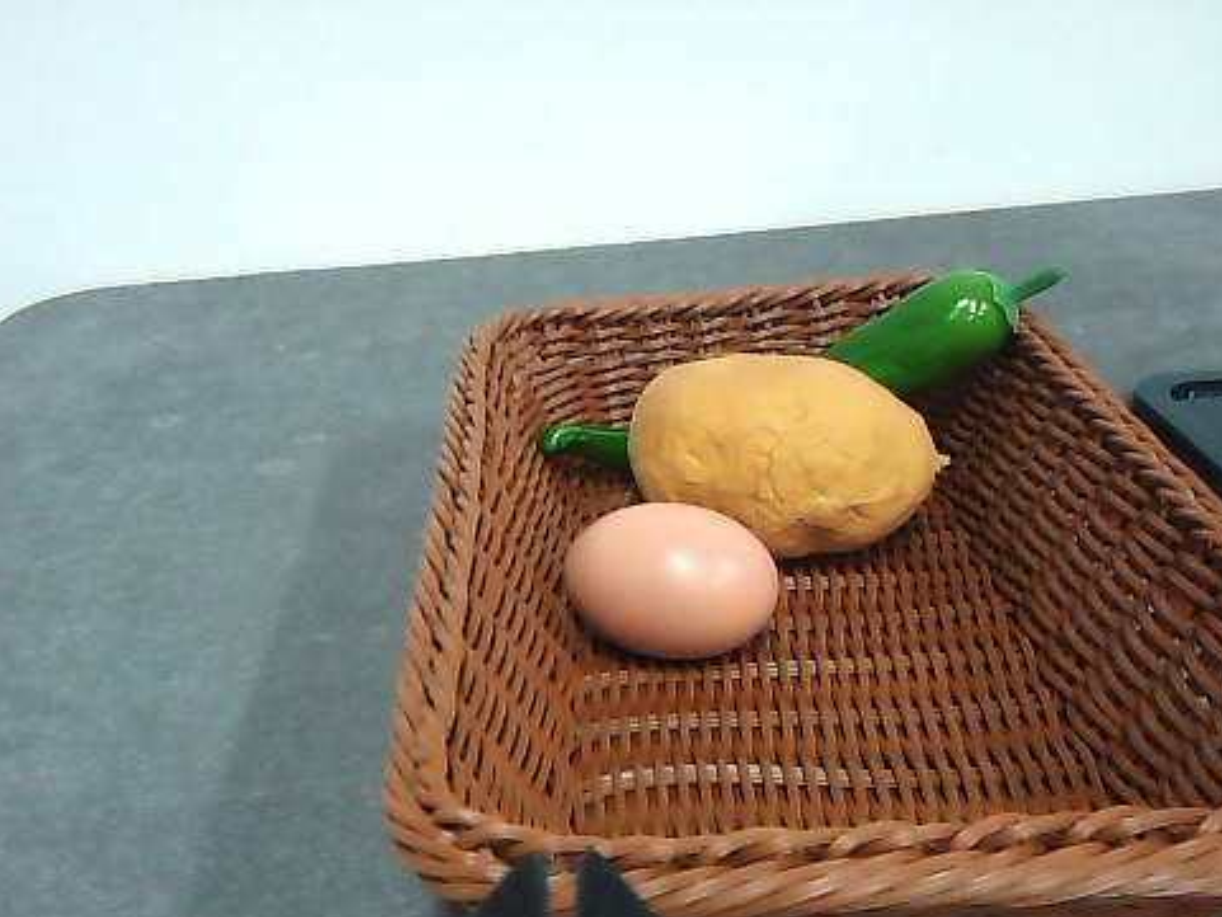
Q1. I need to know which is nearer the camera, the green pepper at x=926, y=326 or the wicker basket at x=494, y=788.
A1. It looks like the wicker basket is nearer.

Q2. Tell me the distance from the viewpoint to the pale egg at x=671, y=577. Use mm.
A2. Estimated at 309 millimetres.

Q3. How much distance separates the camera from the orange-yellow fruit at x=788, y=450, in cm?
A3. It's 33.3 centimetres away.

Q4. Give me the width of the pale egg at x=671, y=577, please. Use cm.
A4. It measures about 5.9 centimetres.

